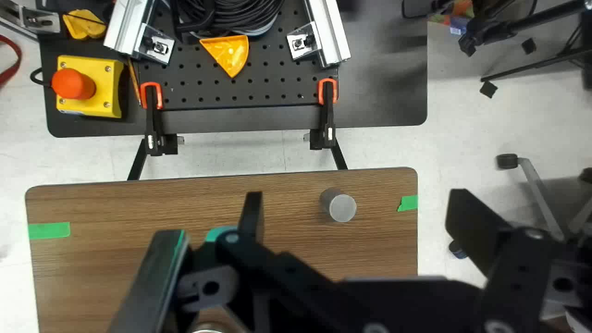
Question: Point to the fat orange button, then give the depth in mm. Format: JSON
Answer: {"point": [73, 84], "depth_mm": 415}

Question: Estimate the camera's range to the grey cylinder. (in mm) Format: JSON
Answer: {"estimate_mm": 517}

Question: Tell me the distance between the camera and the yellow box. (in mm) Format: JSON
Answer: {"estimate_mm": 462}

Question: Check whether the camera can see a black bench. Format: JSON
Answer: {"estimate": true}

